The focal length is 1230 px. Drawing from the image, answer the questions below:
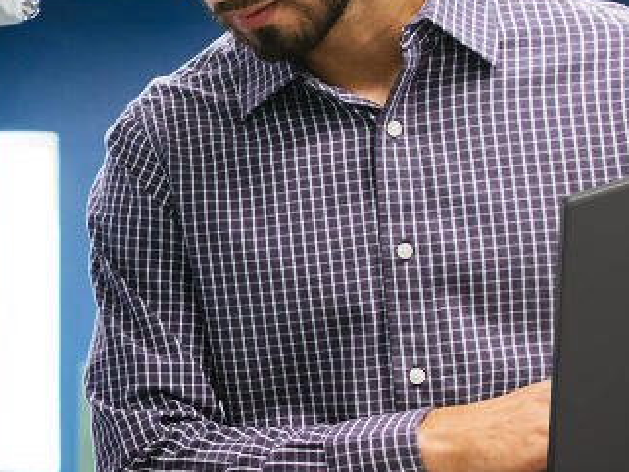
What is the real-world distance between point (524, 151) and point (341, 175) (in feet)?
0.61

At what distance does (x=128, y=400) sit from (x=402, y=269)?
0.99 feet

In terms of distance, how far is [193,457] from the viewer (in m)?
1.14

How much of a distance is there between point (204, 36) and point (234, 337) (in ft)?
13.0

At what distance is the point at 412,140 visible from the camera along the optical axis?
1.29 m

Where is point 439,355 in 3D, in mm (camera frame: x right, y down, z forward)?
(121, 116, 1230)

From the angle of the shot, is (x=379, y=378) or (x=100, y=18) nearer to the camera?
(x=379, y=378)

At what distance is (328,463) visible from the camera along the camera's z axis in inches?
43.0

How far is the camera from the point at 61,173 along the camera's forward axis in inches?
198

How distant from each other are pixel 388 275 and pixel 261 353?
0.50 feet

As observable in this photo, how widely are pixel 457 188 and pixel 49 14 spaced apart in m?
4.14

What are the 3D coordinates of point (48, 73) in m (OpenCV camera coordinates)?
(-1.12, -0.68, 5.08)

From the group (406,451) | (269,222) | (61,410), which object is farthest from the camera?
(61,410)

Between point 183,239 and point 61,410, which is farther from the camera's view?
point 61,410

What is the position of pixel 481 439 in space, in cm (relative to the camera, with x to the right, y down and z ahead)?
(14, 17, 108)

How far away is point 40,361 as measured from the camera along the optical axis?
4937 mm

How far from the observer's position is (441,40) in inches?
51.2

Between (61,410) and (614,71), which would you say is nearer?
(614,71)

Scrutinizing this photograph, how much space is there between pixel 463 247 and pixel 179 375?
311 mm

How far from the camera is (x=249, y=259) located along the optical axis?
4.20 ft

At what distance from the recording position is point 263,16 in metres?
1.28

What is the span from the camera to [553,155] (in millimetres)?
1269

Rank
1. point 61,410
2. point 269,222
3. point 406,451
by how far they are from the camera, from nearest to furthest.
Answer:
point 406,451 < point 269,222 < point 61,410
